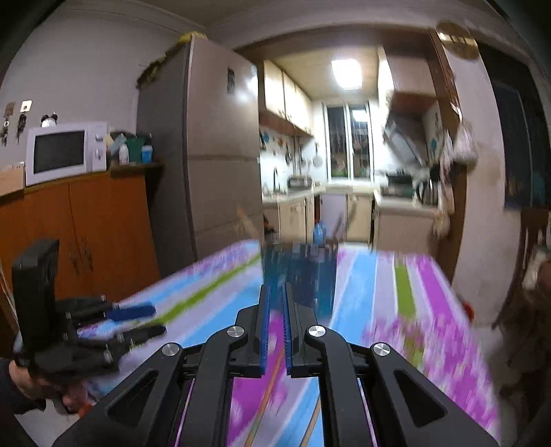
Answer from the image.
Q: Range to the spot at (322, 366), in cm?
A: Roughly 6.4 cm from the viewpoint.
Q: Depth check: which is nearer the camera, the spot at (225, 146) or the spot at (307, 403)?
A: Closer: the spot at (307, 403)
Q: Is the distance from the camera to the spot at (419, 233) smaller than the distance from the camera to the spot at (371, 66)? Reply YES or NO.
A: YES
Q: How far away from the viewer does the spot at (148, 266) sit, in cm?
A: 94.3 cm.
